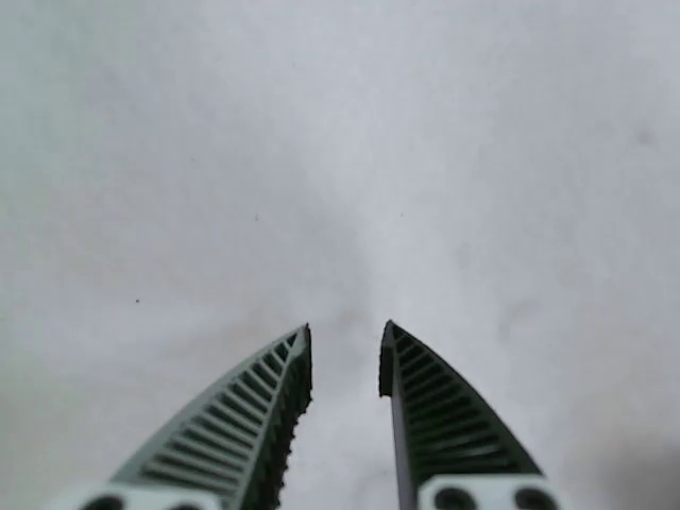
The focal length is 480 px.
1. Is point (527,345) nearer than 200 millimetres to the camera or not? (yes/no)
Yes.
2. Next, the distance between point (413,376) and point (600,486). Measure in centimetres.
9.0
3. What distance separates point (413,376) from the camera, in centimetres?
9.6
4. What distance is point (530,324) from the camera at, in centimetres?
13.5
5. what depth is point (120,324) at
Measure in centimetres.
12.9
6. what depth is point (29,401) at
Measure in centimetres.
13.0
